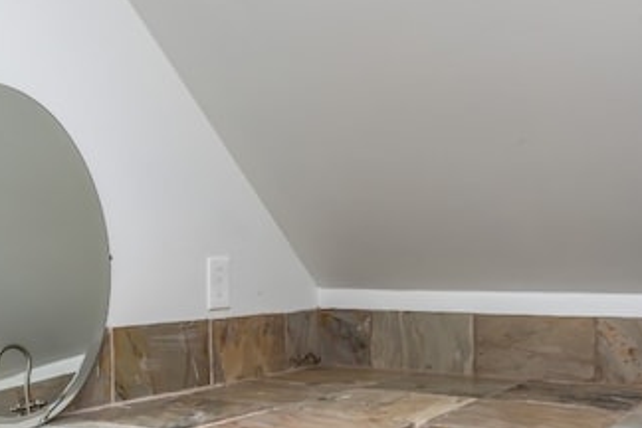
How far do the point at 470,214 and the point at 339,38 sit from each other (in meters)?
0.52

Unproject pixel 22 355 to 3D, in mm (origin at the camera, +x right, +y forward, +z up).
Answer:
(-516, 1421, -247)

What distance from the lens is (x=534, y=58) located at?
4.89 ft

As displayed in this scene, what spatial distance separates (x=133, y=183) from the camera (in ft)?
5.57

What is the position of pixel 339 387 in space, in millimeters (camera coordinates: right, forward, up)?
(44, 1869, -403)

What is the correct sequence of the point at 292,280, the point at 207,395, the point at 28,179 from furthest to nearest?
the point at 292,280 → the point at 207,395 → the point at 28,179

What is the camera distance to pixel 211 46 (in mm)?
1727

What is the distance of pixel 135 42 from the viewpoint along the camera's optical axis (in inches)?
68.1

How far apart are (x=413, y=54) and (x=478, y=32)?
5.4 inches

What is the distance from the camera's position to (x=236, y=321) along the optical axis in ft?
6.42

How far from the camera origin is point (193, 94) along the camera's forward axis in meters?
1.85

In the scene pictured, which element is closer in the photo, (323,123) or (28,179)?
(28,179)

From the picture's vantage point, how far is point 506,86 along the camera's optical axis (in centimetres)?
156

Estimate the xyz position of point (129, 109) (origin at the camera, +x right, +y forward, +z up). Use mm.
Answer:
(-387, 1703, 209)

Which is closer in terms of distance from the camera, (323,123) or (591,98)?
(591,98)

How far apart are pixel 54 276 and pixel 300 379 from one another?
2.42 feet

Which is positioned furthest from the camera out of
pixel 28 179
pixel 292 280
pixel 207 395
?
pixel 292 280

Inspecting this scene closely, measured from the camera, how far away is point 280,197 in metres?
2.03

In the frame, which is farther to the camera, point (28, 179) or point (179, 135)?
point (179, 135)

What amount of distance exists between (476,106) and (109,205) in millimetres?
746

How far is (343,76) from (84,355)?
740 mm

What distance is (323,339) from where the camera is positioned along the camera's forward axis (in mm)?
2284

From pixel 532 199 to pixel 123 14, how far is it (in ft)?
3.04
